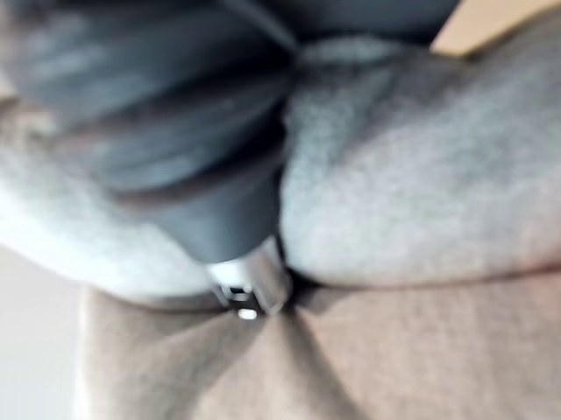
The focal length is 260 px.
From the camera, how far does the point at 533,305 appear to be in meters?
0.055

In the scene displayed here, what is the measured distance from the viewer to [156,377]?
0.077m

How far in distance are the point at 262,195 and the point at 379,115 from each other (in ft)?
0.112

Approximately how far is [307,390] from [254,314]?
27 millimetres

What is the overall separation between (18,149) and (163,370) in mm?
67

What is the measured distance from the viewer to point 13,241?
0.062 m

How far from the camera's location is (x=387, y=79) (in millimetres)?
62

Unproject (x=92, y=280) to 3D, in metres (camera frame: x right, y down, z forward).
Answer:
(-0.057, 0.019, 0.083)

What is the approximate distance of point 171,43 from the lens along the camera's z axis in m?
0.033

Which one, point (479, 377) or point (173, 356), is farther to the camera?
point (173, 356)

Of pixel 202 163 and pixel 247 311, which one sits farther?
pixel 247 311

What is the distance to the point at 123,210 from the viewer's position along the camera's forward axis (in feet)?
0.200

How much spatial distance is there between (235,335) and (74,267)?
51 millimetres

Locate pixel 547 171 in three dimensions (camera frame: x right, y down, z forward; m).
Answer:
(0.047, -0.008, 0.045)

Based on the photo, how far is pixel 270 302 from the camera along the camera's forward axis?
0.082 m

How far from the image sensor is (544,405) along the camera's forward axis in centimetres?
4.8

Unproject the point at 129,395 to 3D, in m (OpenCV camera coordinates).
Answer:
(-0.041, 0.050, 0.074)

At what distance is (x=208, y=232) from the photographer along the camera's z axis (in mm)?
63

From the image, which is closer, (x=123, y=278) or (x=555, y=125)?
(x=555, y=125)

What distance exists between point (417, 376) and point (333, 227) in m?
0.040

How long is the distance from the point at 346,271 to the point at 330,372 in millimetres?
26
